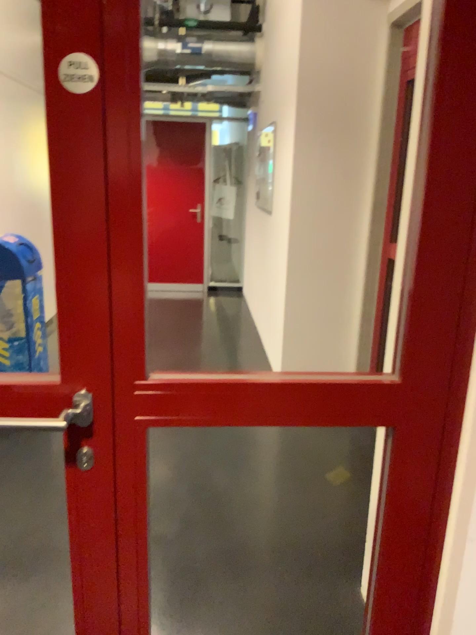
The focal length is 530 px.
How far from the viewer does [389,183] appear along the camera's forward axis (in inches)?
133

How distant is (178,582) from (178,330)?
0.95 meters

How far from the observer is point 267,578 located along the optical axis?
6.65ft

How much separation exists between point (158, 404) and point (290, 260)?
2.79 m

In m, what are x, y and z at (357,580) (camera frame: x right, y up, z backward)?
(0.45, -1.01, -2.03)

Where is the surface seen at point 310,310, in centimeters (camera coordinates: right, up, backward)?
(50, 4, -376)

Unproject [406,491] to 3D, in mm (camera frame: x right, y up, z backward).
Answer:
(336, -352, -1068)

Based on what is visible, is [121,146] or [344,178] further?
[344,178]

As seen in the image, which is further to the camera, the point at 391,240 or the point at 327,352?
the point at 327,352

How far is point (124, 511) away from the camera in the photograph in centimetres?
103

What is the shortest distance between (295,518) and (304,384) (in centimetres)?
159

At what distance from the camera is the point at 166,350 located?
213cm

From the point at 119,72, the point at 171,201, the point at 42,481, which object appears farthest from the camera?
the point at 42,481

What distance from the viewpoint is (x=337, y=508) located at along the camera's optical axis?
2.47m

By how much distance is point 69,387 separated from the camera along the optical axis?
0.96 meters

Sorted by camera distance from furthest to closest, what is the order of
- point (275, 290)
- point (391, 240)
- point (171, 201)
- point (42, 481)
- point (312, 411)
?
point (275, 290), point (391, 240), point (42, 481), point (171, 201), point (312, 411)

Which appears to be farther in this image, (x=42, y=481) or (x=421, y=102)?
(x=42, y=481)

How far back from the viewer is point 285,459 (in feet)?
9.51

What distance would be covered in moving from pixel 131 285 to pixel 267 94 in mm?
4047

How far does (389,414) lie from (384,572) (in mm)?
361

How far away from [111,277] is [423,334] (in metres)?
0.58

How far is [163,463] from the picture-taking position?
9.16 ft

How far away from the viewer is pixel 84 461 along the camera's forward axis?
100cm
